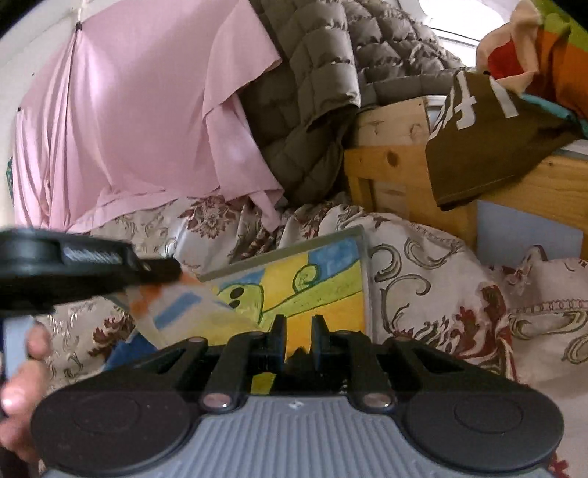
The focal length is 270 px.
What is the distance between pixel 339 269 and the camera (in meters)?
0.323

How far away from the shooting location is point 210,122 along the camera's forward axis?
581mm

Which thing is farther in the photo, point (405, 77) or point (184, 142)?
point (184, 142)

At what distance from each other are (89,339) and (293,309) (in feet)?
1.276

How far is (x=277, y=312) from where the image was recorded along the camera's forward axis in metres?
0.312

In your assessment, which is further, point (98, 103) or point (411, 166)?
point (98, 103)

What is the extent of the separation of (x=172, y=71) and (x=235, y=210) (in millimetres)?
653

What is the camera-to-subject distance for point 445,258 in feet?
0.813

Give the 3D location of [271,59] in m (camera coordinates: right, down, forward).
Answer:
(-0.057, -0.430, 0.484)

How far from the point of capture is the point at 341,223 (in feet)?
1.242

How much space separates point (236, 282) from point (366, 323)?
0.735 ft

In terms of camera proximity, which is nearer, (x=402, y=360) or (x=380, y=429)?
(x=380, y=429)

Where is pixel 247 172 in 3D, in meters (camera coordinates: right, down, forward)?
(-0.110, -0.184, 0.581)

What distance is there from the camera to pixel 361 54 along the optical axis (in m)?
0.465

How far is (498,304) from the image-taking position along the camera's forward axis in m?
0.140

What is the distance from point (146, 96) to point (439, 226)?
976 mm

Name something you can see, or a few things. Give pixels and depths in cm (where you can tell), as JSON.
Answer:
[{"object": "pink sheet", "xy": [140, 121], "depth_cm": 74.4}, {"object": "floral bedspread", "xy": [434, 279], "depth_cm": 23.7}, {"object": "brown printed shirt", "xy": [489, 147], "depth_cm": 18.9}, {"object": "blurred sock", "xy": [176, 305]}, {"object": "grey quilted jacket", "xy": [323, 96], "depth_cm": 39.3}]

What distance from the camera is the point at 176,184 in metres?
0.814
